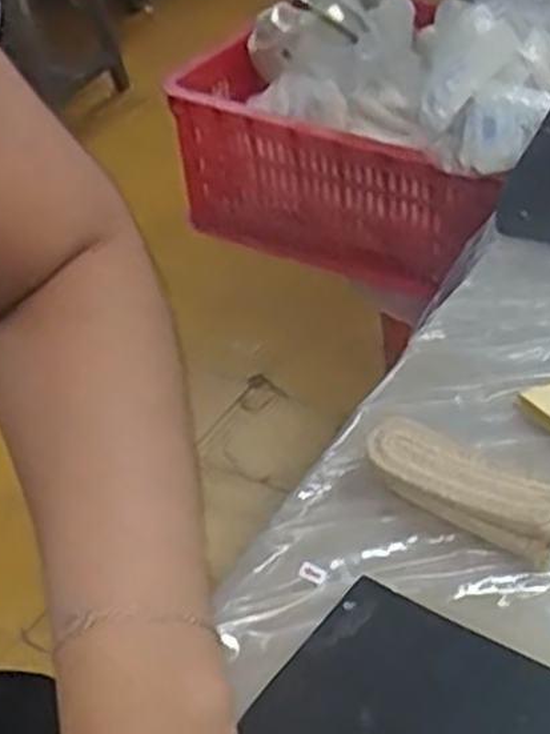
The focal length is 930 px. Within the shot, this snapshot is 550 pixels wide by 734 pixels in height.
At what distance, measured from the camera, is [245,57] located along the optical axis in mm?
1346

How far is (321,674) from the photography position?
13.19 inches

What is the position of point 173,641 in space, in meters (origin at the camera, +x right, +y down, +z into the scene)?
(-0.033, 0.087, 0.295)

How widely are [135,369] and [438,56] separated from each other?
847 mm

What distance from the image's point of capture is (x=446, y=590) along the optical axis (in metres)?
0.387

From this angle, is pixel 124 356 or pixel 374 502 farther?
pixel 374 502

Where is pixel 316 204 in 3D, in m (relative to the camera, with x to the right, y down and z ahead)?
(0.055, -0.189, 1.195)

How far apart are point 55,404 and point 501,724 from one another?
193 millimetres

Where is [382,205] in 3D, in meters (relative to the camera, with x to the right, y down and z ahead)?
(0.130, -0.182, 1.143)

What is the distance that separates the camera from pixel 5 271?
1.153 feet

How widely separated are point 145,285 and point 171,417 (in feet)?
0.185

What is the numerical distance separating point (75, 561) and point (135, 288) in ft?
0.375

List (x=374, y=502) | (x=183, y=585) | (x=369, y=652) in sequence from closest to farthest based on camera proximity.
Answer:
1. (x=183, y=585)
2. (x=369, y=652)
3. (x=374, y=502)

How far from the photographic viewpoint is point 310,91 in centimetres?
116.8

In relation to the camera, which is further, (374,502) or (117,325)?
(374,502)

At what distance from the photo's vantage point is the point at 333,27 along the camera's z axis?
1211 millimetres

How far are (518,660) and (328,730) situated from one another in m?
0.080

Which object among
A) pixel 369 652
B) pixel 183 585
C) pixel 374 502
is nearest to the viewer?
pixel 183 585

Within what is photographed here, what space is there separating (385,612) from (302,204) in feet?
2.928

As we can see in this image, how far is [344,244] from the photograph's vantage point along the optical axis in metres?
1.200

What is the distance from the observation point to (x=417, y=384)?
1.641 feet

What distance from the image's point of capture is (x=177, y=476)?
0.340 metres
